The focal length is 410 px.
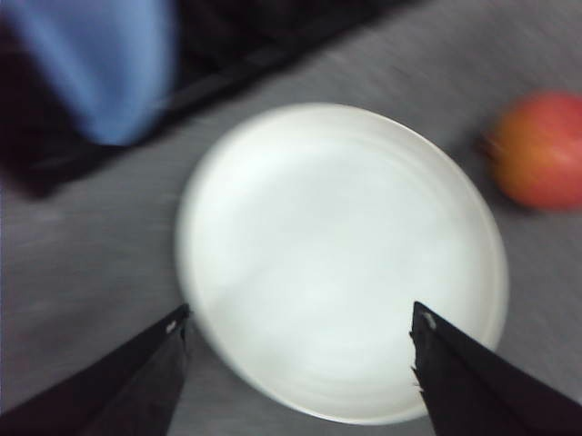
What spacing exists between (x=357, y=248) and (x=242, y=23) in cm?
18.6

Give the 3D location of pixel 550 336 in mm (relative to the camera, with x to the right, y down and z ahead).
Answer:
(171, 82, 286)

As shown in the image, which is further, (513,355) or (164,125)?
(164,125)

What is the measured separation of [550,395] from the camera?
79 millimetres

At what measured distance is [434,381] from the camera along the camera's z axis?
10.7 centimetres

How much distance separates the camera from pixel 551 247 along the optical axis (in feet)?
1.014

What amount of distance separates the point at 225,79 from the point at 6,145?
14.8cm

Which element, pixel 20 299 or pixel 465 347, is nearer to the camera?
pixel 465 347

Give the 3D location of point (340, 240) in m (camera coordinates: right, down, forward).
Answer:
(0.026, 0.016, 0.287)

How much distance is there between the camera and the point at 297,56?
339mm

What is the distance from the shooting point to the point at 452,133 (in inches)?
13.12

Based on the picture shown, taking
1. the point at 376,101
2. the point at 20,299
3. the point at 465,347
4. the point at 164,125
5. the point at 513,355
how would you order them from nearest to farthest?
the point at 465,347, the point at 20,299, the point at 513,355, the point at 164,125, the point at 376,101

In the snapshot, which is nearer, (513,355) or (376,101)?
(513,355)

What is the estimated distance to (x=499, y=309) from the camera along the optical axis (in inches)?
10.95

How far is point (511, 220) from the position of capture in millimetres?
313

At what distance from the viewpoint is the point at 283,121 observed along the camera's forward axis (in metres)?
0.292

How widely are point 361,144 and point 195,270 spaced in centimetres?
14.8

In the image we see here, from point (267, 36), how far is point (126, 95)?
0.115 meters

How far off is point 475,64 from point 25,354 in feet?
1.300

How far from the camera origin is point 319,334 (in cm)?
26.3

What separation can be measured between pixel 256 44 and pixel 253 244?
5.91 inches

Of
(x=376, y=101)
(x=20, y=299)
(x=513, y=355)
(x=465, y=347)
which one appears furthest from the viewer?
(x=376, y=101)

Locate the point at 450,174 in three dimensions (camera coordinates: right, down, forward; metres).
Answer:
(0.109, -0.031, 0.304)
